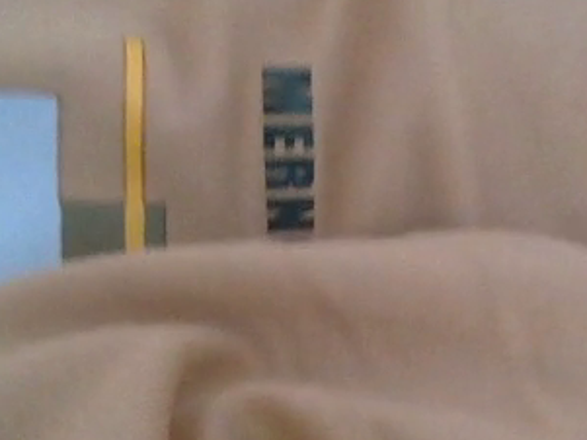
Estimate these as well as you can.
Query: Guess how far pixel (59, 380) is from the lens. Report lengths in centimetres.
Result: It's 9.4cm away.
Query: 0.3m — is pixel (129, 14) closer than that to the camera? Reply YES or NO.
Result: YES
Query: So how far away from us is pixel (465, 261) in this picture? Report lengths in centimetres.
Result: Approximately 10.7cm.
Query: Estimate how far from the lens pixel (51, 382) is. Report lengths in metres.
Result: Maybe 0.093m.
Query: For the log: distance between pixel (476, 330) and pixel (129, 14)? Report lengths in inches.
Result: That's roughly 2.7in.
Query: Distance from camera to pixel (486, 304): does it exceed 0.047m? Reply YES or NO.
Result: YES
